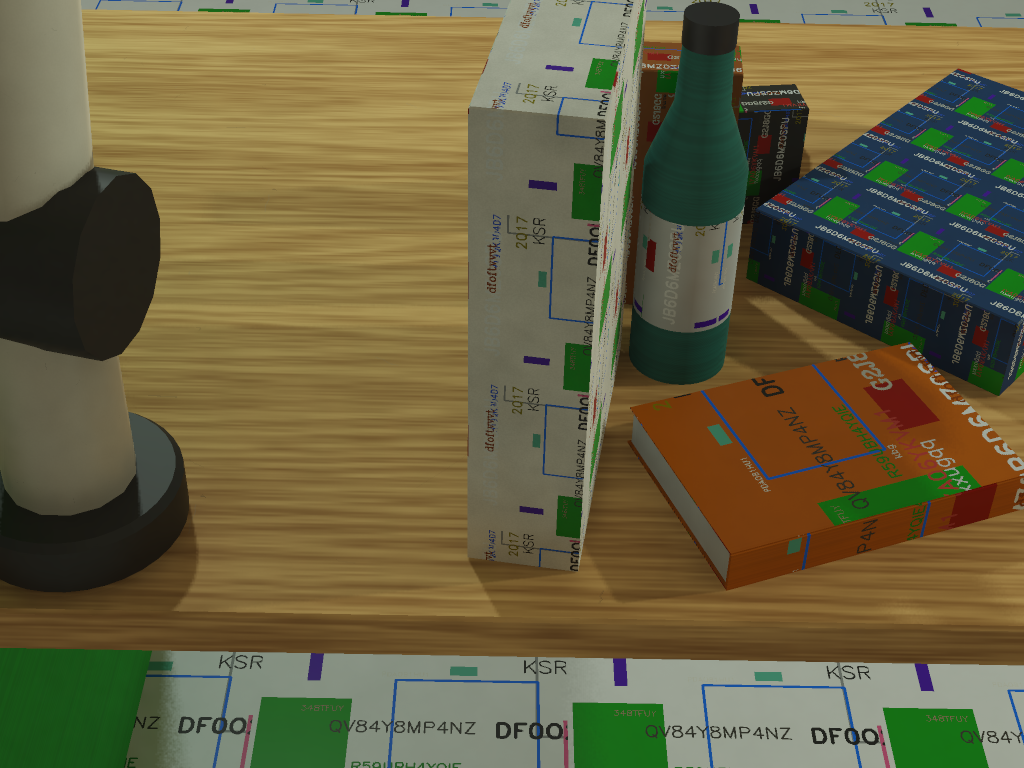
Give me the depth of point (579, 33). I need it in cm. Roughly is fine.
around 75cm
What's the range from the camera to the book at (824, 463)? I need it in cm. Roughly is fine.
around 88cm
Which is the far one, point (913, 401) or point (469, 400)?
point (913, 401)
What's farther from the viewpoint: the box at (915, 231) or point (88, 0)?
point (88, 0)
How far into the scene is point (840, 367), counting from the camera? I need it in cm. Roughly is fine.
around 95cm
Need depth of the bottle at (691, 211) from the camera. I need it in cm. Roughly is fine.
around 90cm
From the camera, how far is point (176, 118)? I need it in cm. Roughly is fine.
around 123cm
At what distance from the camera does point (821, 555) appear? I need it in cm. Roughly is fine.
around 86cm
